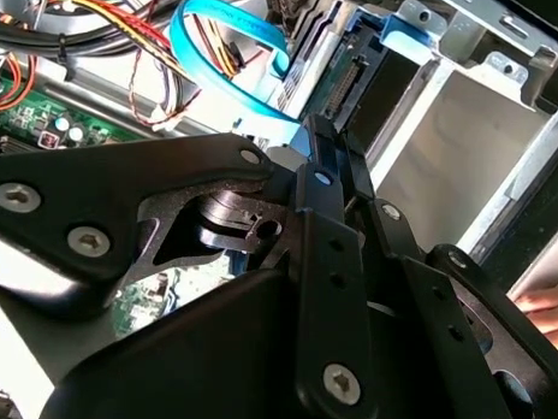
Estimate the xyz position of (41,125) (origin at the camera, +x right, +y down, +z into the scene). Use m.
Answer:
(-0.147, -0.052, 0.296)

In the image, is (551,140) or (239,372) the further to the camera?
(551,140)

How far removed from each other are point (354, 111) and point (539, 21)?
6.4cm

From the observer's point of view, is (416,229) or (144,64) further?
(144,64)

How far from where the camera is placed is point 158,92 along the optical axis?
0.994 feet

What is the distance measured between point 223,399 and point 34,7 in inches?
9.15

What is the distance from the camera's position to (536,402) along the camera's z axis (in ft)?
0.299

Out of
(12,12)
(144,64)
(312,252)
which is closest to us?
(312,252)

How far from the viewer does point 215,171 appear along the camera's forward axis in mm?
103

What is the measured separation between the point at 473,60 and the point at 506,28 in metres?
0.018

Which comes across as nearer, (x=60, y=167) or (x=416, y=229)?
(x=60, y=167)

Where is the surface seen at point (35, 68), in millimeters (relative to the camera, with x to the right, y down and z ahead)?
(-139, -81, 271)

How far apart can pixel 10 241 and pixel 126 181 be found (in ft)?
0.080

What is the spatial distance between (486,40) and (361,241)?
0.089 metres

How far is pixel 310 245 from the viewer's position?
0.296 feet

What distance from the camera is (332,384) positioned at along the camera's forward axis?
65 mm

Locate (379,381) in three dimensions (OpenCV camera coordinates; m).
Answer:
(0.016, 0.028, 0.077)

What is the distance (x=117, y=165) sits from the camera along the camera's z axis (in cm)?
9.0

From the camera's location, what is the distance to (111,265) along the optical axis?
7.2 cm

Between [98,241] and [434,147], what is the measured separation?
0.228 metres

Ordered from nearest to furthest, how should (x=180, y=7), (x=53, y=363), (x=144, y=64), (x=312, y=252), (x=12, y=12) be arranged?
(x=53, y=363) < (x=312, y=252) < (x=180, y=7) < (x=12, y=12) < (x=144, y=64)

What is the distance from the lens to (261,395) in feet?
0.223

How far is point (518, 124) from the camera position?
7.52 inches
